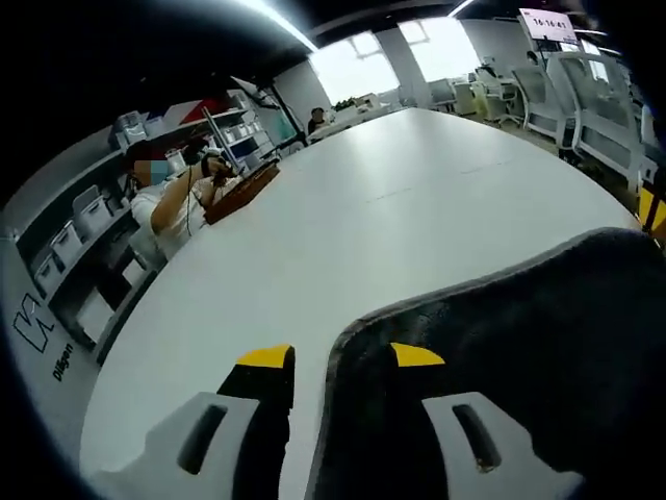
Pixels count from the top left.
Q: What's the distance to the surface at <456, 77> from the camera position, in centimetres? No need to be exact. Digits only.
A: 341
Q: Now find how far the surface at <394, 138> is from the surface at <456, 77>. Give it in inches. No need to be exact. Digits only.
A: 211
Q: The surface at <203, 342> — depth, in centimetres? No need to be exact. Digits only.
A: 22
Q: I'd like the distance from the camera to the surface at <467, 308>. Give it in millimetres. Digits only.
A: 120
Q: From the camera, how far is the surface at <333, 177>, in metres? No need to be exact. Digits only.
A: 0.49
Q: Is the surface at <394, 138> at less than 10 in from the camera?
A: no
